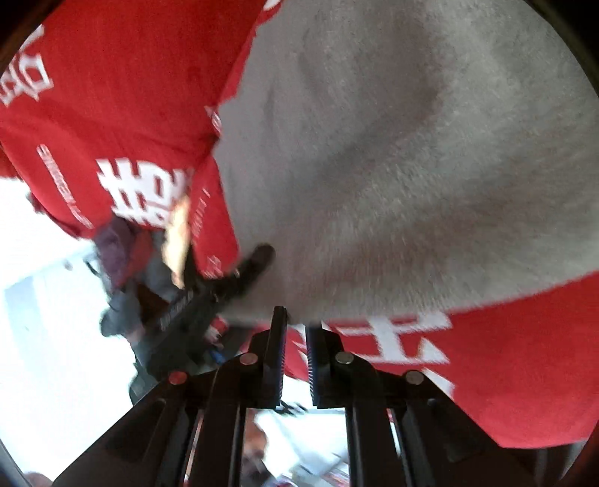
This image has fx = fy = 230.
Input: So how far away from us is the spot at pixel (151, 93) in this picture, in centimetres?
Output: It's 21.4 centimetres away.
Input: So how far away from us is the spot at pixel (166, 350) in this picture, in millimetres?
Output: It's 133 millimetres away.
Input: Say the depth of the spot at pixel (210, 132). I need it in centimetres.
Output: It's about 38.3 centimetres away.
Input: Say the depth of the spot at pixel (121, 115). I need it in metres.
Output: Looks like 0.237 metres.
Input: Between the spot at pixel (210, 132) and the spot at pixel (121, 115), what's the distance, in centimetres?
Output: Estimated: 18.6 centimetres.
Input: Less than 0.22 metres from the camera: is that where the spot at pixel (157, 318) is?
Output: yep
